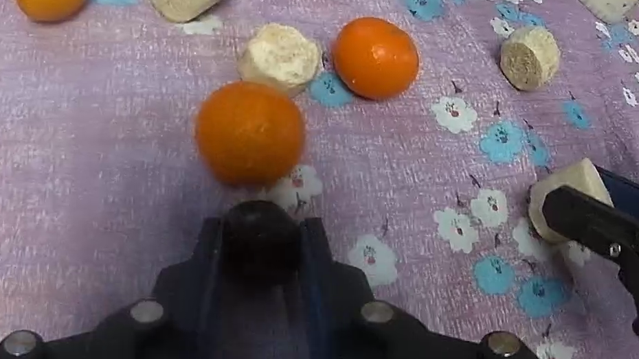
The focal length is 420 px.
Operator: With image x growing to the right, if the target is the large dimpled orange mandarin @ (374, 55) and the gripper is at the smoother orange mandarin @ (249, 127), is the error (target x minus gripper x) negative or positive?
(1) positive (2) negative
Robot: 1
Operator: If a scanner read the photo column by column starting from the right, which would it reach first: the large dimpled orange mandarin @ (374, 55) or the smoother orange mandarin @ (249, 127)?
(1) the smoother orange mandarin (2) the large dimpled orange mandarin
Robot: 2
